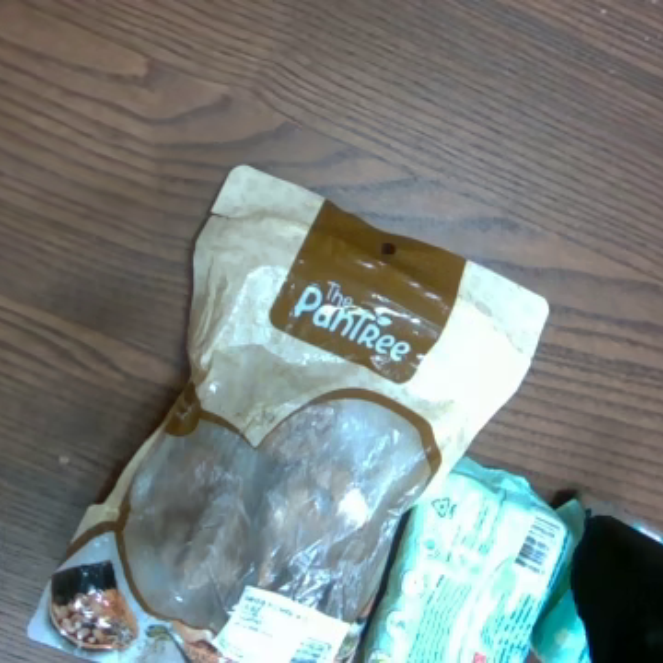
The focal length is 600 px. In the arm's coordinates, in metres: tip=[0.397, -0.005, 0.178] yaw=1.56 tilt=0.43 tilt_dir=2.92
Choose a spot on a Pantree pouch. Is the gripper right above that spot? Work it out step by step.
Pantree pouch: at (365, 339)
Going straight down, the gripper lands at: (237, 403)
Offset right in the image ≈ 0.054 m
Offset up in the image ≈ 0.026 m
Image right, in the arm's axes = (cos(yaw), sin(yaw)) = (cos(1.56), sin(1.56)) = (0.011, 1.000)
Image up, in the arm's axes = (-sin(yaw), cos(yaw)) = (-1.000, 0.011)
Move = offset right * image right + offset up * image up = 0.054 * (0.011, 1.000) + 0.026 * (-1.000, 0.011) = (-0.025, 0.054) m
Goal = tip + move = (0.397, -0.005) + (-0.025, 0.054) = (0.372, 0.049) m
Distance to move = sqrt((-0.025)^2 + 0.054^2) = 0.060 m
Lined up (within 0.02 m)? 0.060 >= 0.02, so no
